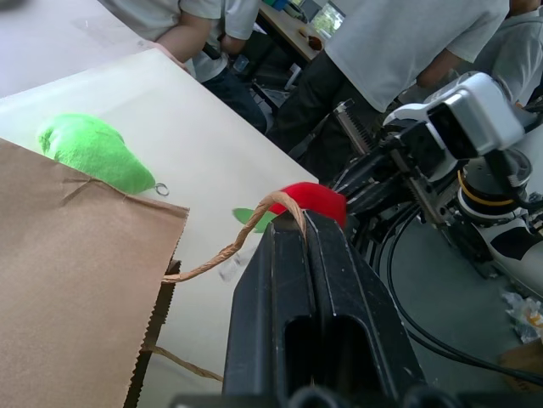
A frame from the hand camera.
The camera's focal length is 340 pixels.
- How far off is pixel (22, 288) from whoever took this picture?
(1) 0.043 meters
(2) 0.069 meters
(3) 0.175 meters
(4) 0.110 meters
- 4
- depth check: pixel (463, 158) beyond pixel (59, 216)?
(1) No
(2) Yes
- 2
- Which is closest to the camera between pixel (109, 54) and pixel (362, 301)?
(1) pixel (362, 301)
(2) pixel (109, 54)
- 1
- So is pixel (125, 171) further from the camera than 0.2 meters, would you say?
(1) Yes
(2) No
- 1
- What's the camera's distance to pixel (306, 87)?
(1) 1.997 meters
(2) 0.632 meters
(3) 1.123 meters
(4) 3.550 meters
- 3
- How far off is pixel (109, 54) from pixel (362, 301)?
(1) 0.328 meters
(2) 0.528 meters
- 2
